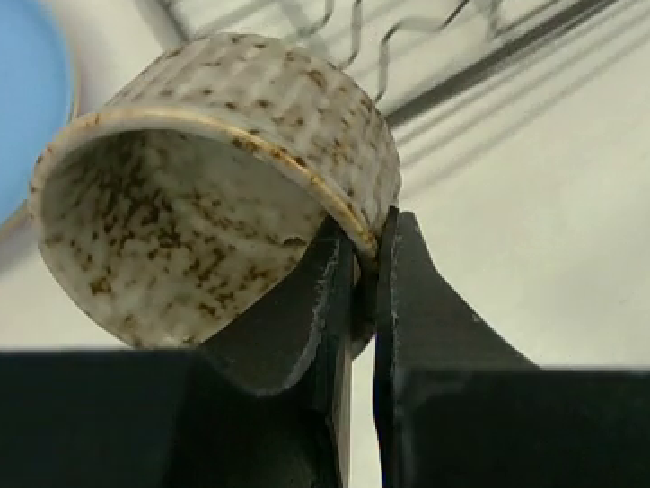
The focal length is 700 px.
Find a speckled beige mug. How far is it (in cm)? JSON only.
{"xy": [178, 200], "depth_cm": 17.9}
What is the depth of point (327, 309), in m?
0.100
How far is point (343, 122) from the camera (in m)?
0.147
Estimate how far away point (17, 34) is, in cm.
39.8
